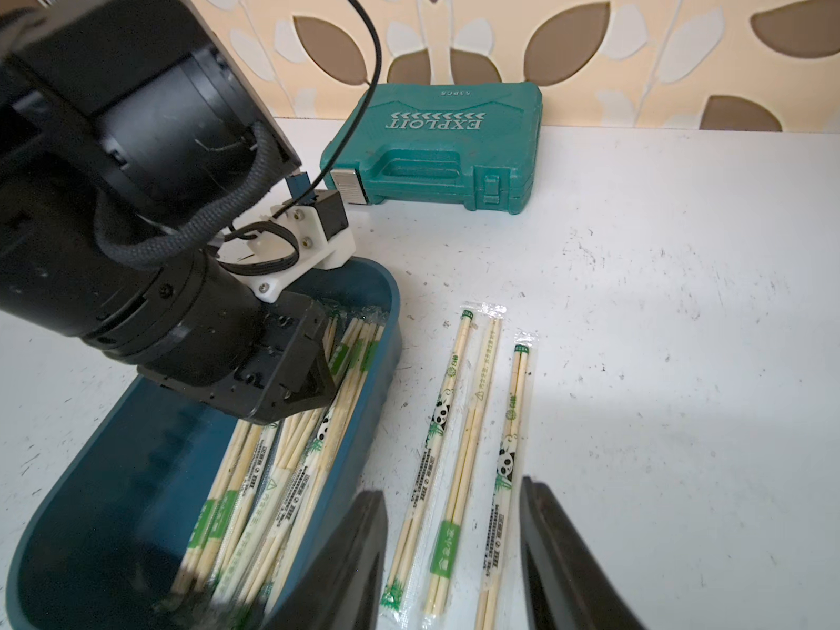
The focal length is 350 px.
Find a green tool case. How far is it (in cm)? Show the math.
Position in the image: (443, 143)
Edges: (352, 137), (536, 149)
Size in pixels = sqrt((536 - 352)^2 + (149 - 137)^2) = 184 px
Real size ≈ 22.0 cm
Distance from the camera = focal length * real size / size in pixels = 350 * 22.0 / 184 = 41.8 cm
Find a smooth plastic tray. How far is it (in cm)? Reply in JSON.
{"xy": [107, 533], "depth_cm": 23.0}
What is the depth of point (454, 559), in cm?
22.3
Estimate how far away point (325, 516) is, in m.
0.195
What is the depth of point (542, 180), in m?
0.435
